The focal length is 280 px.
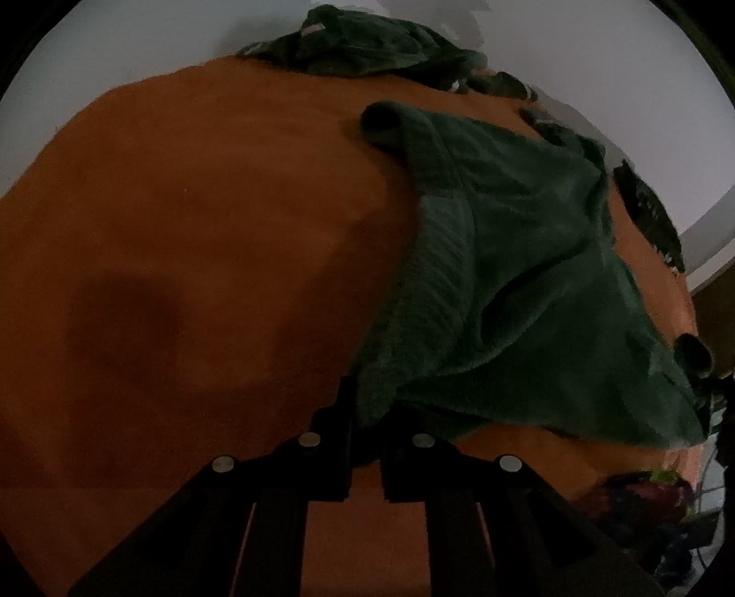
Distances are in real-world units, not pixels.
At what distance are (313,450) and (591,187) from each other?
519 millimetres

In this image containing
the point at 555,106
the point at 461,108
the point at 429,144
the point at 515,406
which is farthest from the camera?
the point at 555,106

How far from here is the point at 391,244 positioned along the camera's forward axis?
0.202 metres

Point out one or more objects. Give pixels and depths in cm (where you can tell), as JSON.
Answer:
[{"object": "garment", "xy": [519, 275]}, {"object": "orange bed cover", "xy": [183, 229], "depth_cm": 16.7}, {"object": "pale wall", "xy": [137, 41]}]

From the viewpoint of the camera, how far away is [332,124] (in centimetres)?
25.8

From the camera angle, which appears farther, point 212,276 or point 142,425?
point 212,276

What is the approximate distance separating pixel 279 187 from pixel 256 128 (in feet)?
0.334

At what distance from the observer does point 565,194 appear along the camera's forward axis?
0.935 ft

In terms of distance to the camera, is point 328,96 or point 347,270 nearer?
point 347,270

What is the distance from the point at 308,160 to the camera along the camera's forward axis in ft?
0.733

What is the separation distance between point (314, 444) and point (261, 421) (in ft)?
0.220

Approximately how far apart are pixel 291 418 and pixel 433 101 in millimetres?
468

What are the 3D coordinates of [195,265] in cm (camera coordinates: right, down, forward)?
(-10.9, -2.5, 15.9)

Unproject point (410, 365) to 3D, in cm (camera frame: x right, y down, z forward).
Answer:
(2.2, 2.8, 12.8)

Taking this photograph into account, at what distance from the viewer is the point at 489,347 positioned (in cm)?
15.2

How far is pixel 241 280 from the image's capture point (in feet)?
0.534

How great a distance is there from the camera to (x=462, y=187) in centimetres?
22.0

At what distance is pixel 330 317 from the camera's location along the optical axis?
0.167 meters
